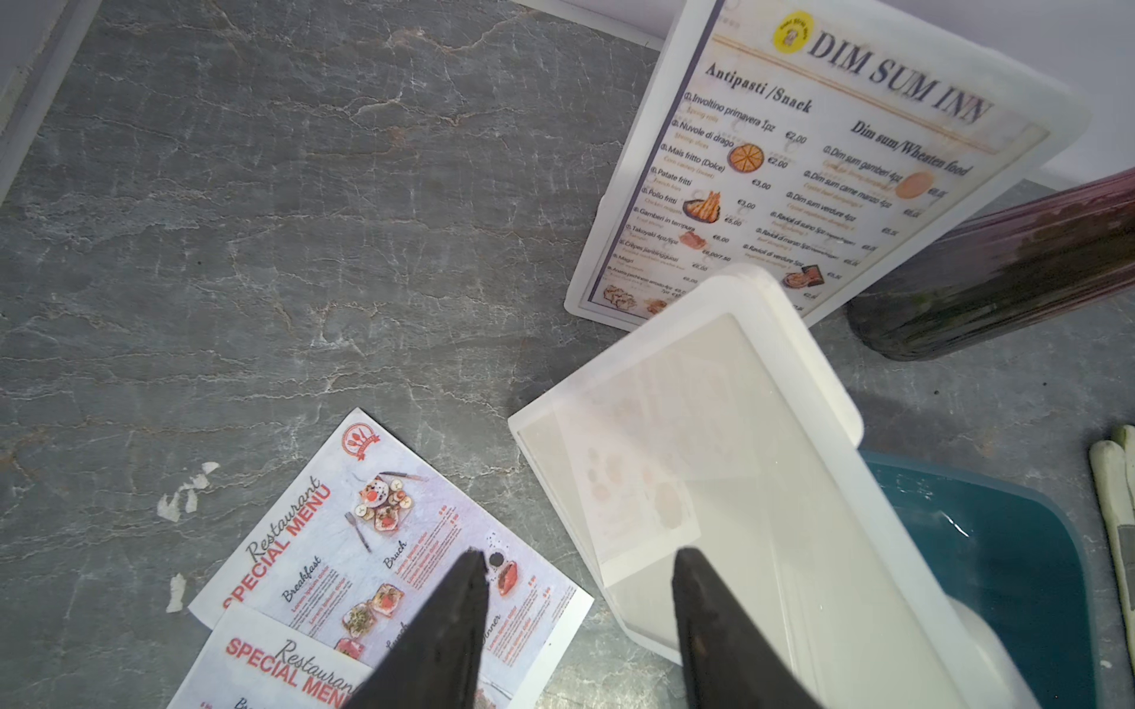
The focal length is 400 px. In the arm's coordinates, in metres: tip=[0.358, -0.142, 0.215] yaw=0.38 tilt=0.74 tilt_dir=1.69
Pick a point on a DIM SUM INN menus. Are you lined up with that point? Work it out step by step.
DIM SUM INN menus: pixel (829, 129)
Spot straight below the gripper: (508, 493)
Error right in the picture ≈ 0.121 m
Error up in the picture ≈ 0.156 m
Picture right, in the arm's axes = (cos(yaw), sin(yaw)) = (cos(0.38), sin(0.38)) = (0.929, 0.371)
Picture up, in the arm's axes = (-sin(yaw), cos(yaw)) = (-0.371, 0.929)
Move = error right × picture right + error up × picture up = 0.121 × (0.929, 0.371) + 0.156 × (-0.371, 0.929) = (0.055, 0.190) m
Goal = tip + move = (0.358, -0.142) + (0.055, 0.190) = (0.413, 0.048) m
Distance to move = √(0.055² + 0.190²) = 0.198 m
Lined up (within 0.02 m)? 0.198 ≥ 0.02, so no
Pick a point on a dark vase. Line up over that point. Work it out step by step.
Dark vase: pixel (1030, 262)
Spot straight below the gripper: (508, 493)
Error right in the picture ≈ 0.324 m
Error up in the picture ≈ 0.141 m
Picture right, in the arm's axes = (cos(yaw), sin(yaw)) = (cos(0.38), sin(0.38)) = (0.929, 0.371)
Picture up, in the arm's axes = (-sin(yaw), cos(yaw)) = (-0.371, 0.929)
Move = error right × picture right + error up × picture up = 0.324 × (0.929, 0.371) + 0.141 × (-0.371, 0.929) = (0.249, 0.251) m
Goal = tip + move = (0.358, -0.142) + (0.249, 0.251) = (0.607, 0.109) m
Distance to move = √(0.249² + 0.251²) = 0.354 m
Lined up already (within 0.02 m)? 0.354 ≥ 0.02, so no
